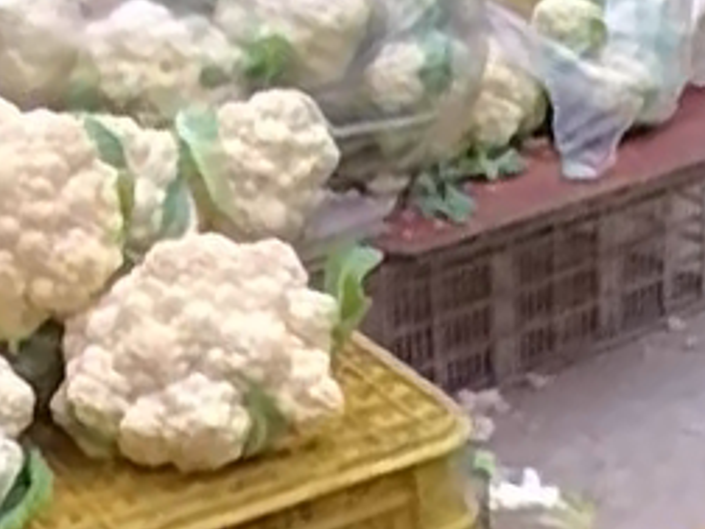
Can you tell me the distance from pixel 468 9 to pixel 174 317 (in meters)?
0.70

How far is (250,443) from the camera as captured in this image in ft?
3.95

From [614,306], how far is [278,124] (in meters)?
0.68

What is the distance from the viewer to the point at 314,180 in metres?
1.58

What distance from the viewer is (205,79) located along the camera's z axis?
1593 millimetres

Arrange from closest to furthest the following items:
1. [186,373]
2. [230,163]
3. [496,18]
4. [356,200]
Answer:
[186,373] < [230,163] < [356,200] < [496,18]

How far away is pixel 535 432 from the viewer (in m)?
1.88

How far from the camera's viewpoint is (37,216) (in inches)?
48.75

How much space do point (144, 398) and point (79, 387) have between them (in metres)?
0.06

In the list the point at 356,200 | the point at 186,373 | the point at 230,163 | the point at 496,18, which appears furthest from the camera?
the point at 496,18

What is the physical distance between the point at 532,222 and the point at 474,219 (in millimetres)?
62

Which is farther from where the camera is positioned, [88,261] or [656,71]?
[656,71]

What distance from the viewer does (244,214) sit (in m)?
1.52

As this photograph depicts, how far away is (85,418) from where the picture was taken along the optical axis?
48.28 inches

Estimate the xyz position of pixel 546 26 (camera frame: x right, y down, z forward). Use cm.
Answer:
(23.0, -28.1, 193.7)

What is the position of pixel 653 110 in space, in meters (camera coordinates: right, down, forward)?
(0.336, -0.172, 1.835)

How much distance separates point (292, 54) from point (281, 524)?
2.006ft

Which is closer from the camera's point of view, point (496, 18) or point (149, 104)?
point (149, 104)

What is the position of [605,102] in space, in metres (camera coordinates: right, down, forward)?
(0.275, -0.176, 1.782)

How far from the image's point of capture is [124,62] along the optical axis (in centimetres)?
160.5

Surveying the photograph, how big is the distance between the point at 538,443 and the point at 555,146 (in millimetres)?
335

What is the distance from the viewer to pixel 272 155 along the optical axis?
1.55m

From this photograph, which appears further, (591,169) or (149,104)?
(591,169)
